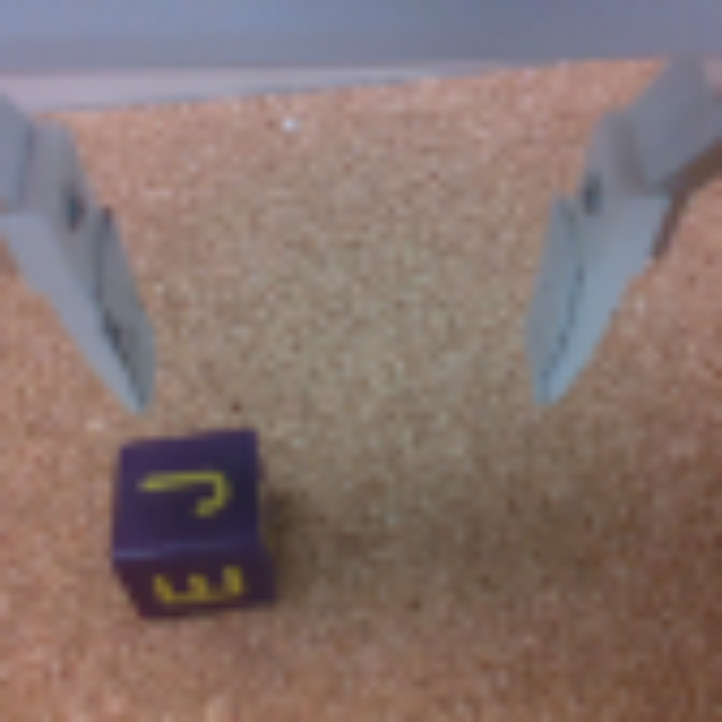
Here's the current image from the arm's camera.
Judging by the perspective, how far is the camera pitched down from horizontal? approximately 52°
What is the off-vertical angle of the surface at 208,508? approximately 89°
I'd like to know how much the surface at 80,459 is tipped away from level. approximately 0°
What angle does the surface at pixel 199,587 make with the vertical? approximately 3°
